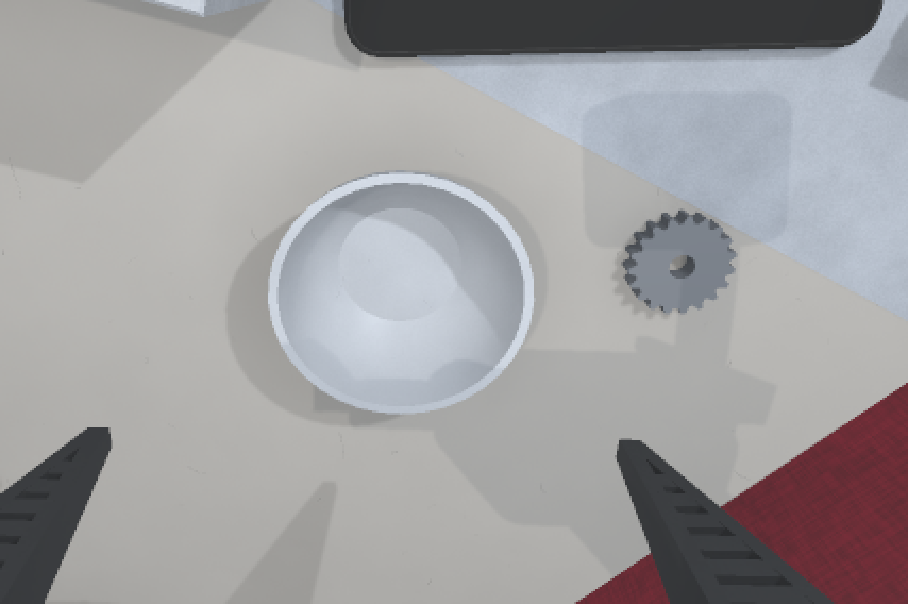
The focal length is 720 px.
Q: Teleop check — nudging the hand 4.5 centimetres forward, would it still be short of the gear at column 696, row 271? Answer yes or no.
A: yes
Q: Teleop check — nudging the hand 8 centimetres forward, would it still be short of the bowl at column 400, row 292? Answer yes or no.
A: yes
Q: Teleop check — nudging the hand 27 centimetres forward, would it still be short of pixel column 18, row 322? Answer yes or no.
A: no
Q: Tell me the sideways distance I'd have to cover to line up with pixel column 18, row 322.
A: 5.2 inches to the left
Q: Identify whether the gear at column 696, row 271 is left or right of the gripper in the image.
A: right
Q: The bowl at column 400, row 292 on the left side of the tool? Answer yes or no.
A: no
